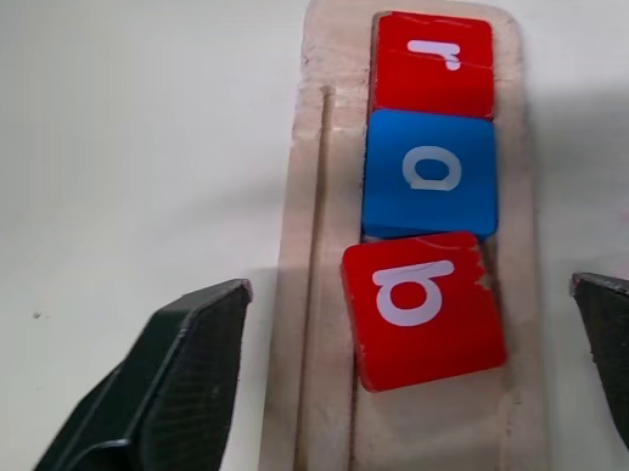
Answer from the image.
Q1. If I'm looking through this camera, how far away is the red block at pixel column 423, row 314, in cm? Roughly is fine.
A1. around 10 centimeters

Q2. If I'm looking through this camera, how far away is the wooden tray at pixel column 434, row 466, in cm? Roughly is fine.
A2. around 10 centimeters

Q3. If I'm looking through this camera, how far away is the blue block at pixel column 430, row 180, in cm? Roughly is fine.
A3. around 12 centimeters

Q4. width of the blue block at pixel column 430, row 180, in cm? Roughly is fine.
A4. around 3 centimeters

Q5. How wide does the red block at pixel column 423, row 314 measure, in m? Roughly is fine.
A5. around 0.03 meters

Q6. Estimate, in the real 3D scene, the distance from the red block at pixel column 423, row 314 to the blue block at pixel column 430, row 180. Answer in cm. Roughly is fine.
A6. around 3 centimeters

